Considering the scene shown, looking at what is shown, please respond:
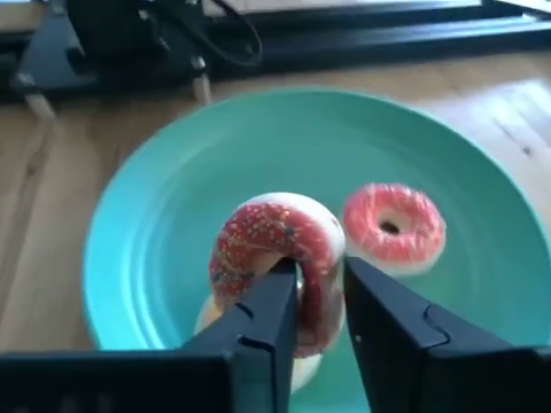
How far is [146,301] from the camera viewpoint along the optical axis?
0.502 feet

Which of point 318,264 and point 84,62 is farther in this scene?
point 84,62

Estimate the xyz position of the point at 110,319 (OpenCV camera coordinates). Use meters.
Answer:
(-0.060, 0.042, 0.138)

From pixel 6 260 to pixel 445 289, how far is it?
204 mm

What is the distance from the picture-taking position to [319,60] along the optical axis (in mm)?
284

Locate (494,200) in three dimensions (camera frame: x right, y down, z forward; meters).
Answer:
(0.105, -0.003, 0.173)

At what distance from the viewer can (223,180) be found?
0.664 ft

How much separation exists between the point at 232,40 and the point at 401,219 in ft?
0.64

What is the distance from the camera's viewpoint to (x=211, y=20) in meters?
0.29

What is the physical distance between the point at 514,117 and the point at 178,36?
23.9 centimetres

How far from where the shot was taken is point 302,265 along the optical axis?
4.08 inches

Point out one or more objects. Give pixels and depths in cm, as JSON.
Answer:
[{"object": "pink sprinkled donut", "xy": [276, 255], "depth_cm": 10.7}]

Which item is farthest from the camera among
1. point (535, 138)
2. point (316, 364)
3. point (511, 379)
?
point (535, 138)

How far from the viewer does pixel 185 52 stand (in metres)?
0.26

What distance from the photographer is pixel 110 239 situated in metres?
0.16

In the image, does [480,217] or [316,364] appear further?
[480,217]

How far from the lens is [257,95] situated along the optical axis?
21.7 centimetres

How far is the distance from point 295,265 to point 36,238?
6.03 inches
